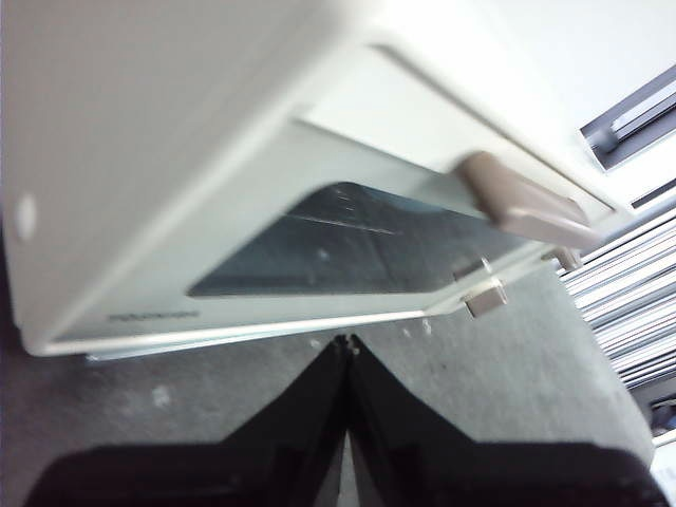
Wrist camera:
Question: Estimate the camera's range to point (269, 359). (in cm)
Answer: 31.2 centimeters

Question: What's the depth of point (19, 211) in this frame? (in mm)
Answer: 179 millimeters

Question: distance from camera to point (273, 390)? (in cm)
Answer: 30.0 centimeters

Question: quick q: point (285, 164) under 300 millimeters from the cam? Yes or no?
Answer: yes

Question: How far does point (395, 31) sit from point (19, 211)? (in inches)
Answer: 6.2 inches

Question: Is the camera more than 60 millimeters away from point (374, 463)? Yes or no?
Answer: yes

